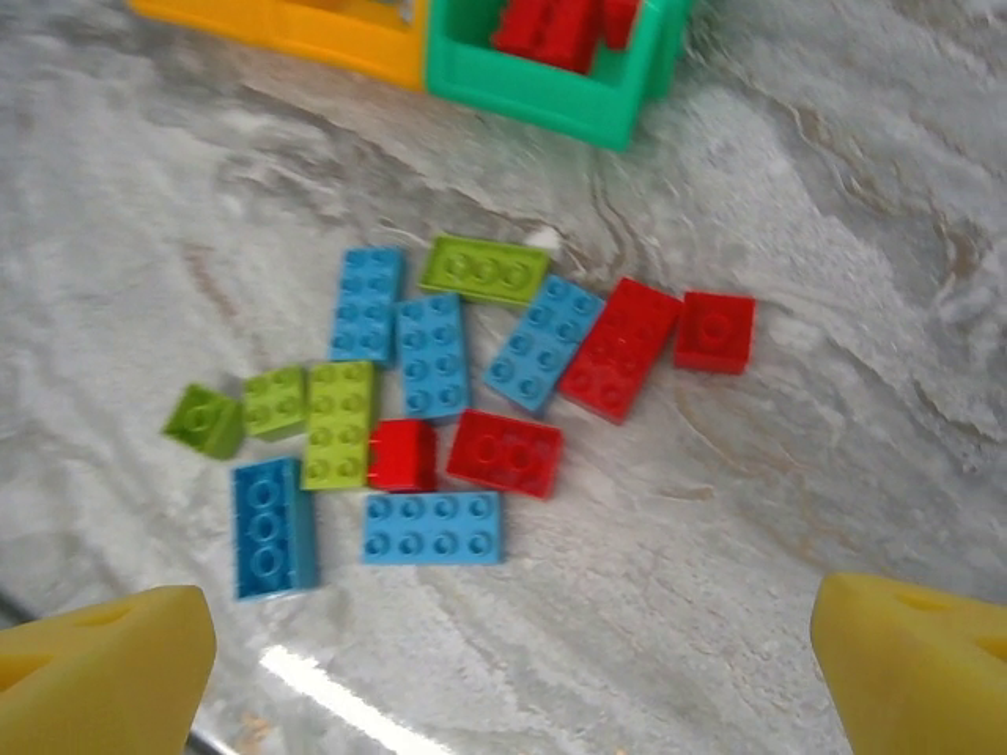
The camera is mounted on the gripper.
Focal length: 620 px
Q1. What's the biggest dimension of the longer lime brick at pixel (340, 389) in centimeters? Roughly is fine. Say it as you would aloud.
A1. Six centimetres

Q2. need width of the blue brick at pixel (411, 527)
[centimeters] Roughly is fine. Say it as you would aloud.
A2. Three centimetres

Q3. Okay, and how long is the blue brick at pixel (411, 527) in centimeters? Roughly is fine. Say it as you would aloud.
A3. Six centimetres

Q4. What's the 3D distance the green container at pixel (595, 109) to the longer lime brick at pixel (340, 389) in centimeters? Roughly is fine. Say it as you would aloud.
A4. Nineteen centimetres

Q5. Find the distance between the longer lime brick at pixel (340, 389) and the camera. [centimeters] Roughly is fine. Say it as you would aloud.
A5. Thirty-one centimetres

